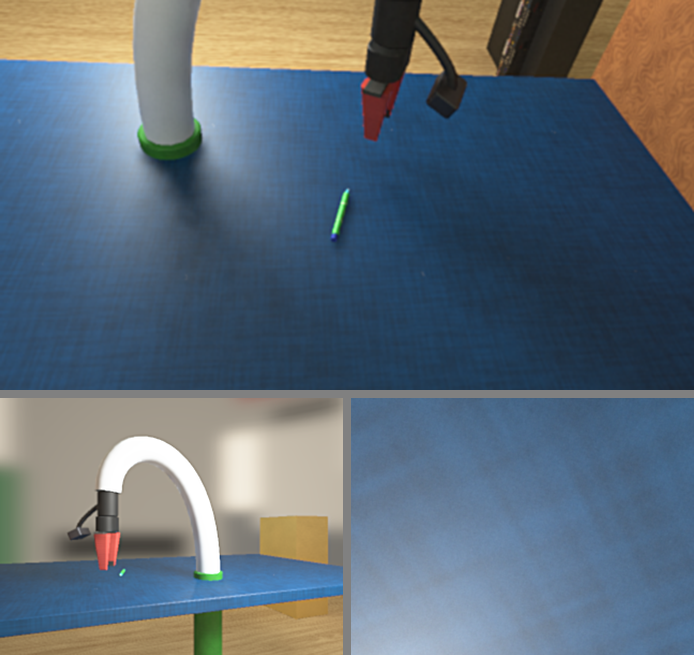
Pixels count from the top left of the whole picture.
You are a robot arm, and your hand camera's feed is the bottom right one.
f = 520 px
### Find the distance between the spot at <373, 589> and the spot at <410, 432>.
A) 0.434 m
B) 0.209 m
C) 0.101 m
D) 0.048 m
D) 0.048 m

### From the camera's point of view, which is nearer: the spot at <466, 610> or the spot at <566, 422>?
A) the spot at <566, 422>
B) the spot at <466, 610>
A) the spot at <566, 422>

### how far away is the spot at <571, 544> from the camera in this shot
A) 0.140 m
B) 0.215 m
A) 0.140 m

### So how far away from us is the spot at <471, 534> in this picture?
A) 0.047 m
B) 0.142 m
C) 0.081 m
D) 0.027 m
B) 0.142 m

### Looking at this photo, what's the depth of the spot at <373, 589>?
A) 0.152 m
B) 0.064 m
C) 0.099 m
D) 0.235 m
A) 0.152 m

### What's the distance to the spot at <644, 588> from the camera position?
A) 0.143 m
B) 0.207 m
A) 0.143 m

### what depth is the spot at <410, 432> at
A) 0.410 m
B) 0.232 m
C) 0.131 m
C) 0.131 m

